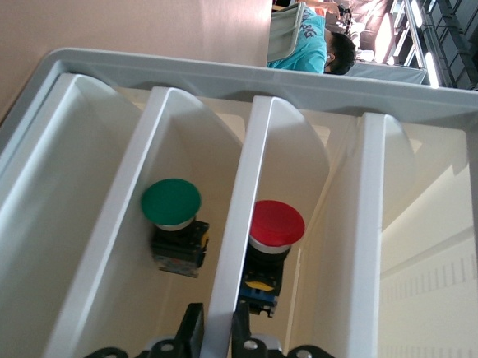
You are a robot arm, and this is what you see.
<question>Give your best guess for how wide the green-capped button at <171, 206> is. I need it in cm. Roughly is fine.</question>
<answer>4 centimetres</answer>
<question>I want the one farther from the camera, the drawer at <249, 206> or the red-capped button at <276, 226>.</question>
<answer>the red-capped button</answer>
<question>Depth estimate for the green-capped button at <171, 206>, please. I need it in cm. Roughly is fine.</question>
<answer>20 centimetres</answer>
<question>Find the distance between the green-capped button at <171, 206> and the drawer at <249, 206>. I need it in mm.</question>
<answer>62 millimetres</answer>
